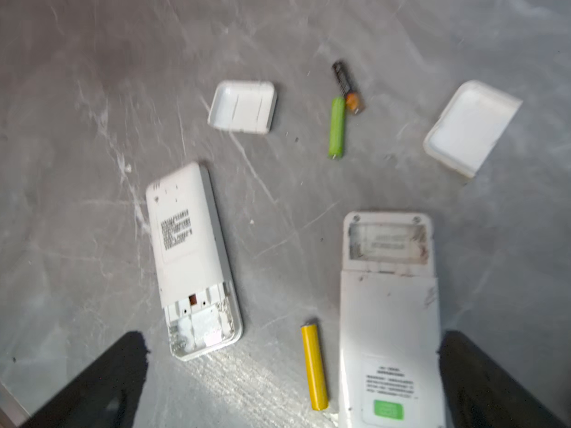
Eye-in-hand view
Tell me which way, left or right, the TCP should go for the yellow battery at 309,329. Right
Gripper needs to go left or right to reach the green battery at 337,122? Right
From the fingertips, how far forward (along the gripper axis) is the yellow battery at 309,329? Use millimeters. Approx. 71 mm
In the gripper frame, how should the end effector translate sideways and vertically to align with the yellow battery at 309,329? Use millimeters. Right by 13 mm, then down by 86 mm
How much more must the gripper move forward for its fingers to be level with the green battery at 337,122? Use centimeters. Approx. 15.8 cm
